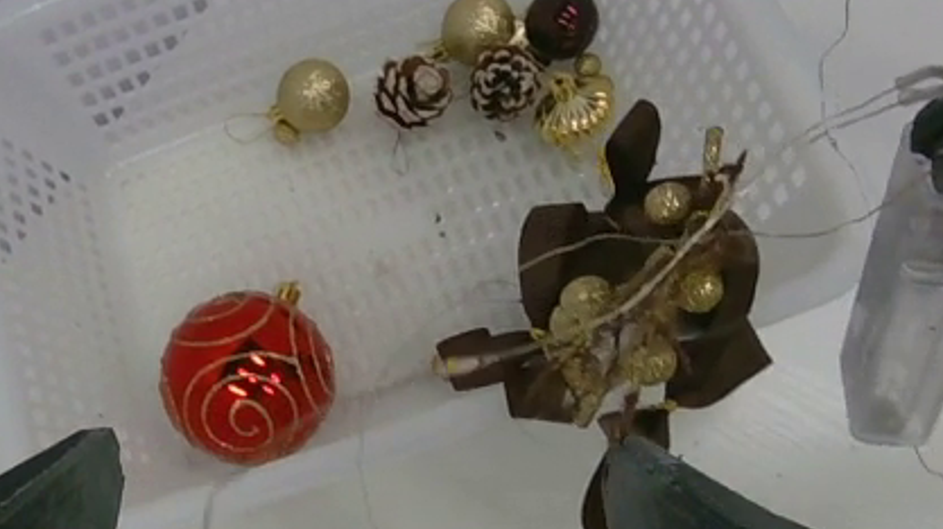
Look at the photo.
Query: Sliding the red bauble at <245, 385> away from the gold ball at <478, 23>? Push it right or left, as the camera sees it?
Result: left
Query: Seen from the camera, in which direction would pushing the red bauble sideways first bring it nearer to the gold ball: left or right?
Result: right
Query: Suppose someone pokes the basket at <105, 204> so it slides right in the picture; does it go toward the centre or away from the centre of the frame?
Result: toward the centre
Query: If I flick the basket at <105, 204> sideways toward whichever left-or-right border of the image is closest, does it go right or left?
Result: left
